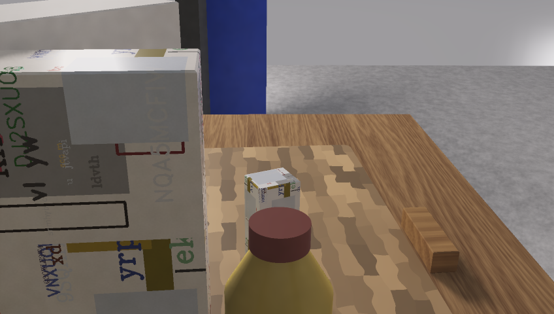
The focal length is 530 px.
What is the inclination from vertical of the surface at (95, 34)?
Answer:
0°
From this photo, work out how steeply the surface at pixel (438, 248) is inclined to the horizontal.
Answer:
1°
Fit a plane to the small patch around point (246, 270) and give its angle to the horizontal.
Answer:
60°
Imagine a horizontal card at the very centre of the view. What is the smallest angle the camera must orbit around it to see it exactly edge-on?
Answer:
23°
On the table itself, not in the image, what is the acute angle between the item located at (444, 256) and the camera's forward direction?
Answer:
6°
